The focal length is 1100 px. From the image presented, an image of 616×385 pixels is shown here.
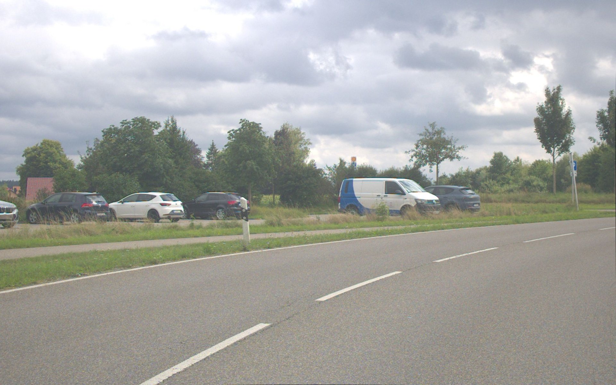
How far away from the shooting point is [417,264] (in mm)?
18007

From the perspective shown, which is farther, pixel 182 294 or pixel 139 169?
pixel 139 169

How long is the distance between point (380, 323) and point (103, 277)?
5523 millimetres

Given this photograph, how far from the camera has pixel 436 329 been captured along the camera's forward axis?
11.1 metres

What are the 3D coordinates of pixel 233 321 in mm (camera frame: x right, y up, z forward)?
(-733, -1337, 11126)

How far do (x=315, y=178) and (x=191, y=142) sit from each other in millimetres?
8339

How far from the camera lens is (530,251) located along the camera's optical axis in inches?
824

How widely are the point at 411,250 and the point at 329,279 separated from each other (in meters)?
5.81

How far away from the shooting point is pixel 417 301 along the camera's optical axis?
1299 cm

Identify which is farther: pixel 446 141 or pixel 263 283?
pixel 446 141

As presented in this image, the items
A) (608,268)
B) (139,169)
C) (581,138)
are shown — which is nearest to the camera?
(608,268)

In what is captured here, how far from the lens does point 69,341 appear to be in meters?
9.65

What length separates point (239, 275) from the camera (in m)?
15.8

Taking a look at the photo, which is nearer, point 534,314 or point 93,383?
point 93,383

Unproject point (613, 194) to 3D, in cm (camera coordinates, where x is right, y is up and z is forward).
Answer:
(1966, -41, 7022)

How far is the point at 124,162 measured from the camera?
5864 centimetres

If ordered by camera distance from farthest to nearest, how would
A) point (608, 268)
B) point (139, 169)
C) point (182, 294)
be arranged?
point (139, 169)
point (608, 268)
point (182, 294)

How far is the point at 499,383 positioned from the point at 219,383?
209 cm

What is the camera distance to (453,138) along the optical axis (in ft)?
240

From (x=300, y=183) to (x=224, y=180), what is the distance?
496 cm

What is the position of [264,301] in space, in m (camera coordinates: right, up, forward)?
(-0.48, -1.31, 12.83)

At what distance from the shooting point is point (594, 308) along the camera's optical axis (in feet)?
42.0

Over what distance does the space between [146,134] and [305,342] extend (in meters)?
50.1
